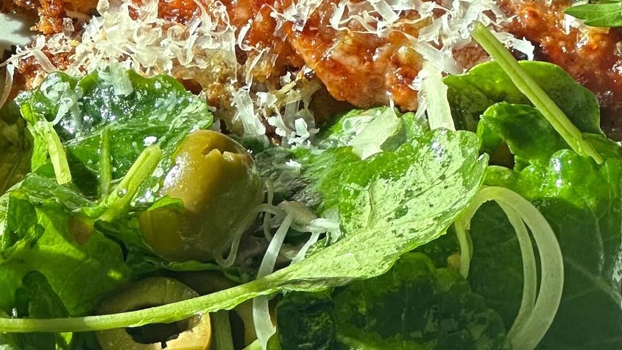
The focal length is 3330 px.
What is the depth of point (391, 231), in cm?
52.8
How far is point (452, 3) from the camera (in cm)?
57.3
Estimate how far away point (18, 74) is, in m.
0.594
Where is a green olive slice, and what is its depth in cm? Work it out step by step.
Position in the image: (201, 199)
Opposite edges: (167, 261), (235, 141)
Apparent size = √((235 − 167)² + (261 − 141)²) = 138 px
True size ≈ 2.2 cm
Distance from the camera = focal length × true size / apparent size = 3330 × 2.2 / 138 = 53.1 cm
